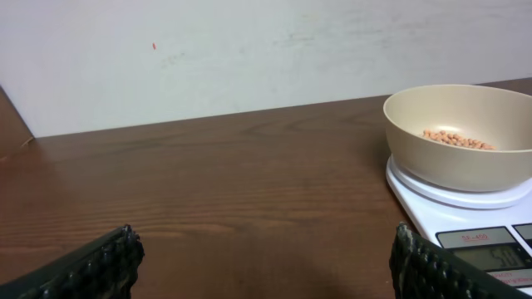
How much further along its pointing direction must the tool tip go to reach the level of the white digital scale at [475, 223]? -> 130 mm
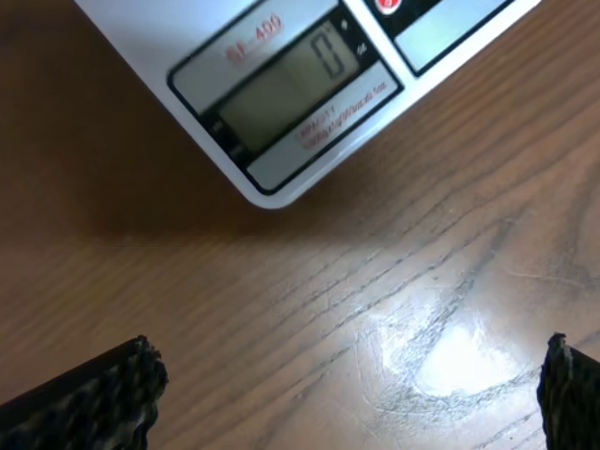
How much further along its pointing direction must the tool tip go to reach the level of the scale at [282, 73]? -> 85 mm
